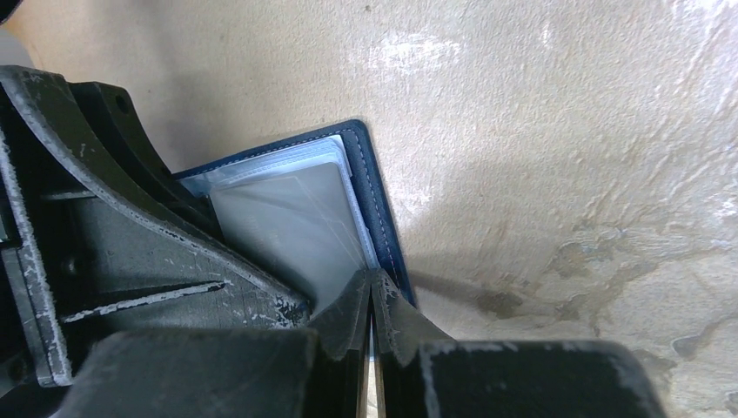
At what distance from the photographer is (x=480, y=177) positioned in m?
0.123

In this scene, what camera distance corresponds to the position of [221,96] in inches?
6.44

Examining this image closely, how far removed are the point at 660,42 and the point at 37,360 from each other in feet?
0.664

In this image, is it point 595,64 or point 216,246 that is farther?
point 216,246

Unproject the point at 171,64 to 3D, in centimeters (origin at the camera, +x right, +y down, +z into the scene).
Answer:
(-9.4, -6.8, 17.1)

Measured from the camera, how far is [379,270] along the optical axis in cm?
13.9

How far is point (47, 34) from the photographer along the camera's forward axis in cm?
20.9

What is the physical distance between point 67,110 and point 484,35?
0.130 metres

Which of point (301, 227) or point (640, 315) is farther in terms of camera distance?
point (301, 227)

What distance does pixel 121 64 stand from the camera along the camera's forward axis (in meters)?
0.188

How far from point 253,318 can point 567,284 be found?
0.113 m

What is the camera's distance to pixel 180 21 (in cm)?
15.9

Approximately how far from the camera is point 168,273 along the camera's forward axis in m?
0.136

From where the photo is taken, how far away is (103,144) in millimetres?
138

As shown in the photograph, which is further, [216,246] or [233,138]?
[233,138]

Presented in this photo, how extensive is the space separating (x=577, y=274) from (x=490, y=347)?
4.03 inches

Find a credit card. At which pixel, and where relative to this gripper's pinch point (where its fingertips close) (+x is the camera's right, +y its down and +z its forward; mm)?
(291, 228), offset (-32, -20, 6)

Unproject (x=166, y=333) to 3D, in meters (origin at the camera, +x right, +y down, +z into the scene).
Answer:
(-0.019, 0.011, 0.033)
